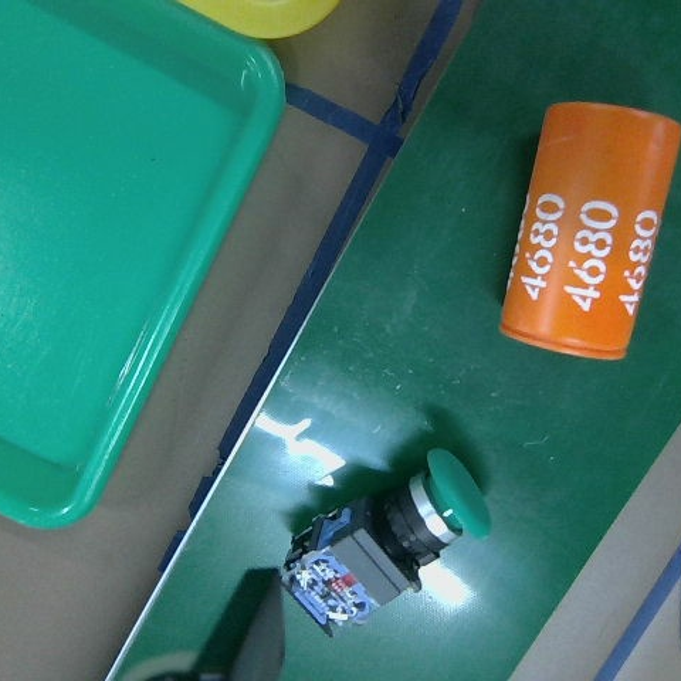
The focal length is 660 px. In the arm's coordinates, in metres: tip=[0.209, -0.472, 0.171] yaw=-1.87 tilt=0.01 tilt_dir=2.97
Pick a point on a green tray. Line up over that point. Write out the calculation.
Green tray: pixel (124, 114)
Spot straight below the gripper: (459, 456)
Gap right in the picture ≈ -0.149 m
Gap up in the picture ≈ 0.148 m
Picture right, in the arm's axes = (cos(yaw), sin(yaw)) = (cos(-1.87), sin(-1.87)) = (-0.295, -0.956)
Picture up, in the arm's axes = (-sin(yaw), cos(yaw)) = (0.956, -0.295)
Move = gap right * picture right + gap up * picture up = -0.149 * (-0.295, -0.956) + 0.148 * (0.956, -0.295) = (0.185, 0.099) m
New position = tip + move = (0.209, -0.472) + (0.185, 0.099) = (0.394, -0.373) m
Distance to move = sqrt(0.185^2 + 0.099^2) = 0.210 m
Lined up already (within 0.02 m)? 0.210 >= 0.02, so no
